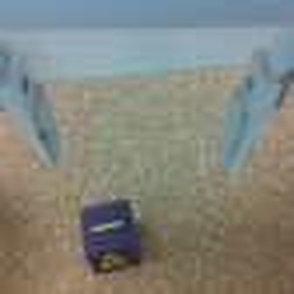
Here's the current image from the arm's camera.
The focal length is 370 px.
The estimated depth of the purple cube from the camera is 23.7 centimeters.
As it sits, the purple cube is 3.5 centimeters tall.
